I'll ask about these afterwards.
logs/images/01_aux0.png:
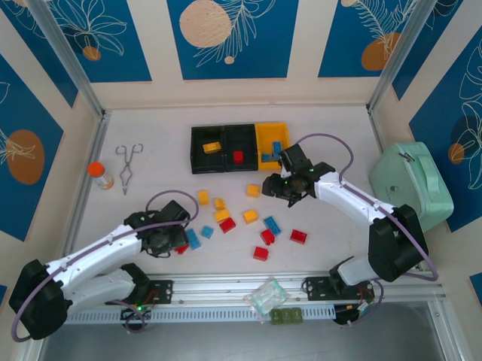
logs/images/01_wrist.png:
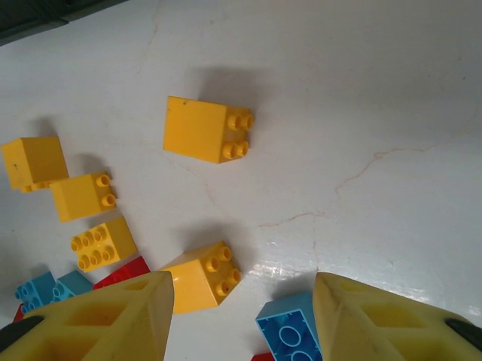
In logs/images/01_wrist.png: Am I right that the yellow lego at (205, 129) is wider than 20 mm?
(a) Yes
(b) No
a
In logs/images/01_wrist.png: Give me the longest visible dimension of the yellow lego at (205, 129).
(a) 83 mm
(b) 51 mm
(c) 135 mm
b
